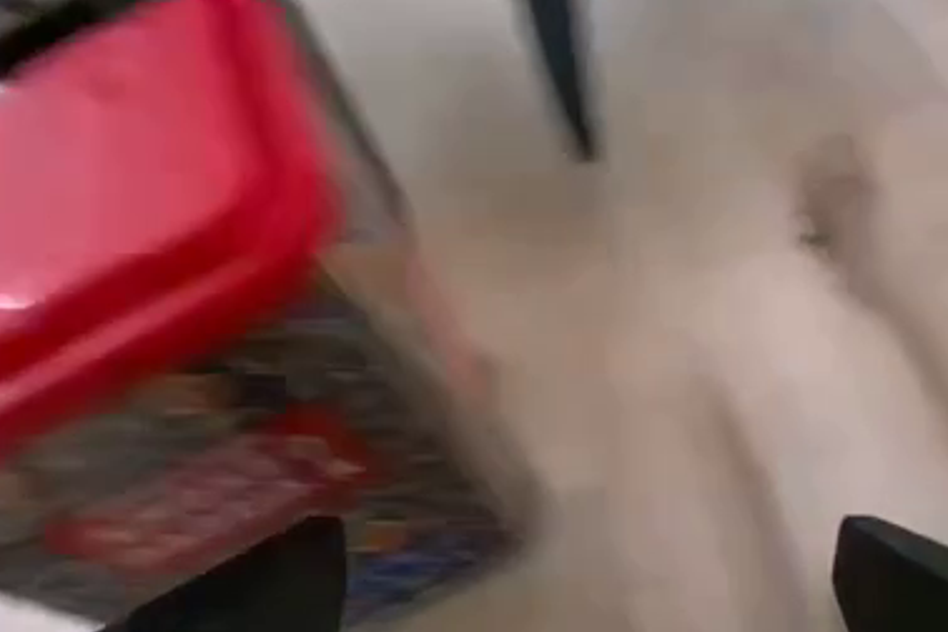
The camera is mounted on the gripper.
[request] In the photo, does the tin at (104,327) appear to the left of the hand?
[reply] Yes.
